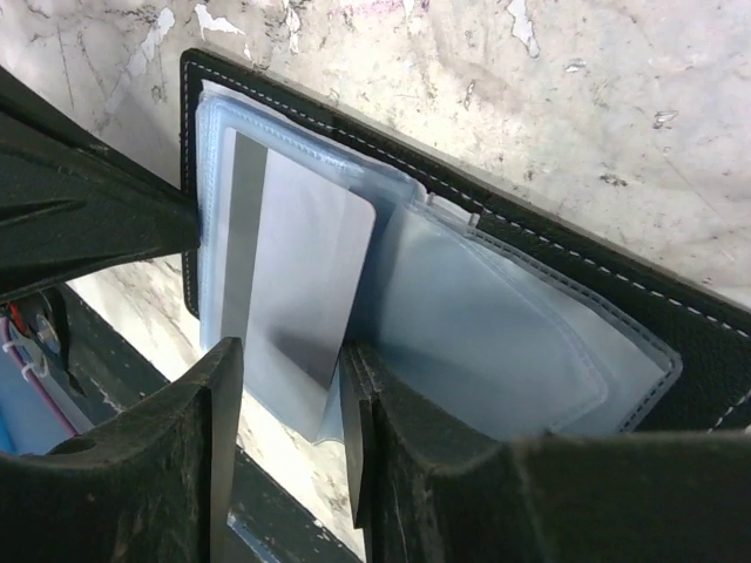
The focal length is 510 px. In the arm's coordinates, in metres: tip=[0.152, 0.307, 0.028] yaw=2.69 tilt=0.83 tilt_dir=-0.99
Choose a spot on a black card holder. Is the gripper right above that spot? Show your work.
Black card holder: at (742, 354)
Where the gripper would land: (302, 341)
Gap right in the image ≈ 0.094 m
Gap up in the image ≈ 0.035 m (measured in the arm's xy plane; from this camera angle, the point appears below the landing spot)
Image right, in the arm's axes = (cos(yaw), sin(yaw)) = (cos(2.69), sin(2.69)) = (-0.900, 0.436)
Image up, in the arm's axes = (-sin(yaw), cos(yaw)) = (-0.436, -0.900)
Move = gap right × image right + gap up × image up = 0.094 × (-0.900, 0.436) + 0.035 × (-0.436, -0.900) = (-0.100, 0.009) m
Target = tip + move = (0.152, 0.307) + (-0.100, 0.009) = (0.052, 0.316) m
Distance to move = √((-0.100)² + 0.009²) = 0.100 m
Lined up (within 0.02 m)? 0.100 ≥ 0.02, so no
